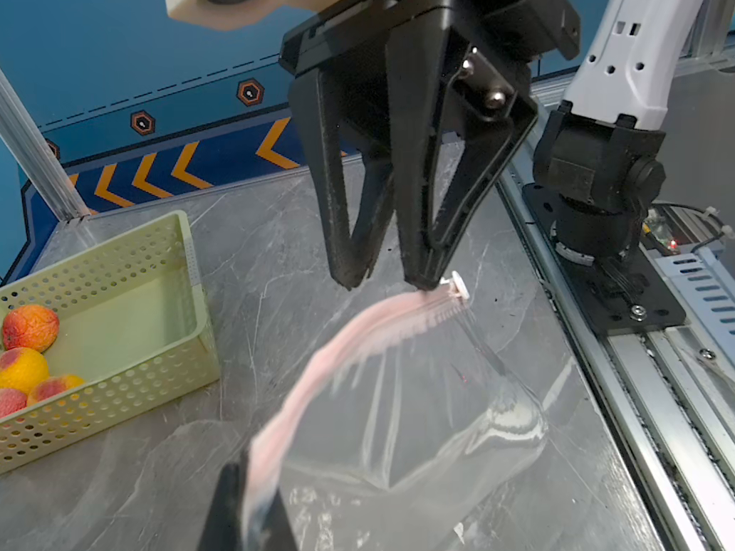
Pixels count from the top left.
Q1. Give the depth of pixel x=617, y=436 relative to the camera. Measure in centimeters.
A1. approximately 44.6 centimeters

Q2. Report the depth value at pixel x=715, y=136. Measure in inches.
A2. approximately 25.2 inches

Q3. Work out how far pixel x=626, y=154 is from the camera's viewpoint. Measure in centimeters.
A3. approximately 43.8 centimeters

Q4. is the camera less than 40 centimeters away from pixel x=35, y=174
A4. no

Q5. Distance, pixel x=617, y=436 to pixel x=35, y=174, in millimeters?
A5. approximately 875 millimeters

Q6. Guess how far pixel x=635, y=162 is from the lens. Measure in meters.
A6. approximately 0.449 meters

